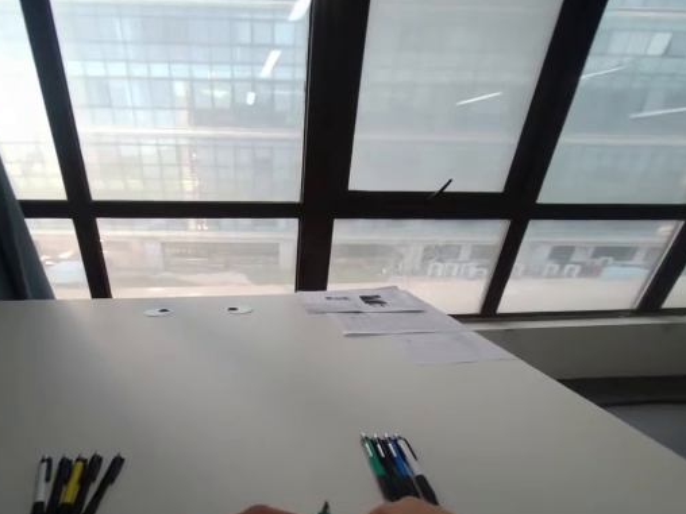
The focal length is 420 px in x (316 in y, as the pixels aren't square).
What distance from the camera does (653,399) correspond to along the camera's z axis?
201.2 centimetres

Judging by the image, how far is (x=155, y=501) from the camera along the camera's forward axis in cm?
36.6

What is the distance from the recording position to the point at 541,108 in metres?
1.72

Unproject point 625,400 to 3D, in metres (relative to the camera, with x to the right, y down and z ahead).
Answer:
(1.283, 0.887, 2.018)

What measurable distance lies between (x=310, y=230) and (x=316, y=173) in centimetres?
24.3

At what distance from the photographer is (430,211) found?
174.9 cm

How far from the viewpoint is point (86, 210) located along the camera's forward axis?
1376 millimetres

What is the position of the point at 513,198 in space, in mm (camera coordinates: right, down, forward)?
(605, -263, 1776)

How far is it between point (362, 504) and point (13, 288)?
1.35 m

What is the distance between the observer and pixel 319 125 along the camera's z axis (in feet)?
4.91

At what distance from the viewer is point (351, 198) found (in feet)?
5.43

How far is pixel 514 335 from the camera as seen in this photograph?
193.9 centimetres

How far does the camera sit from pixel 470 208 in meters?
1.80

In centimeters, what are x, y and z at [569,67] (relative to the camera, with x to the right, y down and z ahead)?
(69.8, -77.3, 170.5)
